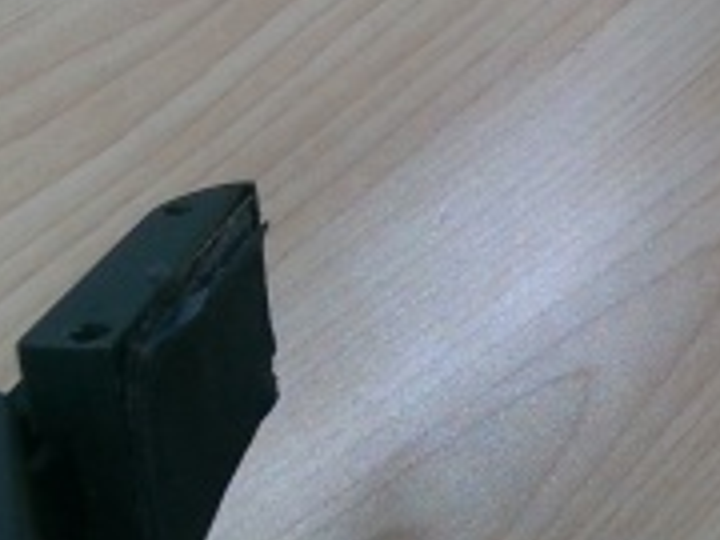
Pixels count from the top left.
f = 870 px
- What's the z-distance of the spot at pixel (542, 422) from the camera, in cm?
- I'd estimate 14.8 cm.
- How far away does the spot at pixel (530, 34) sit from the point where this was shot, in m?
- Roughly 0.185 m.
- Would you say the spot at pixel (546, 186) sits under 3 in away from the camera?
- nope
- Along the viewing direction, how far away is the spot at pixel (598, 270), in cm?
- Estimated at 15.9 cm.
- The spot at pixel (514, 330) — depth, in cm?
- I'd say 15.6 cm.
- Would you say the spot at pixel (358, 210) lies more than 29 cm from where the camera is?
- nope
